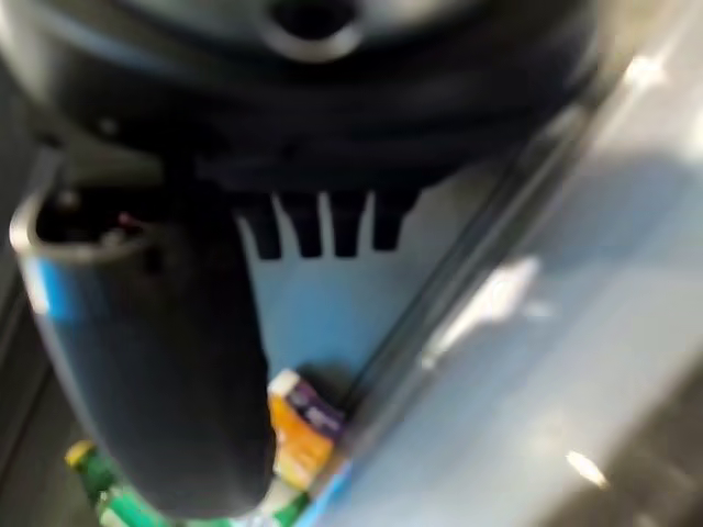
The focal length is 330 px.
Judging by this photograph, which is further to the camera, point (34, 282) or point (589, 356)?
point (589, 356)

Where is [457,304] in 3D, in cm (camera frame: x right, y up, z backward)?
(2.9, -0.8, -8.9)

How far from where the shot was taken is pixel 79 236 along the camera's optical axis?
48 millimetres

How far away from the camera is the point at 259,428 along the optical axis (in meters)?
0.066

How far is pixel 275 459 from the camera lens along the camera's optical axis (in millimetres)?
77

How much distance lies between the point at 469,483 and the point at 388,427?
0.025m

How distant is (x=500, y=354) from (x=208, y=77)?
0.242 ft

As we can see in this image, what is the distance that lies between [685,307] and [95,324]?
0.103 metres

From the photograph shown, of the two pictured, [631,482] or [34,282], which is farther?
[631,482]

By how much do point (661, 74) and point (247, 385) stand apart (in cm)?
9.9

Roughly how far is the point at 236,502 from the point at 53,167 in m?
0.188

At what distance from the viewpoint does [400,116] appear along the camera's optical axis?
0.050 m

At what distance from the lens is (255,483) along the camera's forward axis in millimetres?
76

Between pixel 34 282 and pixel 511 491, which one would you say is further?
pixel 511 491

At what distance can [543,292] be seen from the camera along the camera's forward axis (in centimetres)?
6.6

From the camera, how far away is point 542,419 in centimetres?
7.6

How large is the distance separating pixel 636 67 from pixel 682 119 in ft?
0.093

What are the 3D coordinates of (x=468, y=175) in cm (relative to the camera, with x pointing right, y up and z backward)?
(3.2, 2.7, -9.1)

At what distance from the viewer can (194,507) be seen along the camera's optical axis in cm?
7.1

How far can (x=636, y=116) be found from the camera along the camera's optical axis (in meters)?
0.061

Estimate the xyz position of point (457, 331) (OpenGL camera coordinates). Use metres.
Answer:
(0.029, -0.015, -0.089)
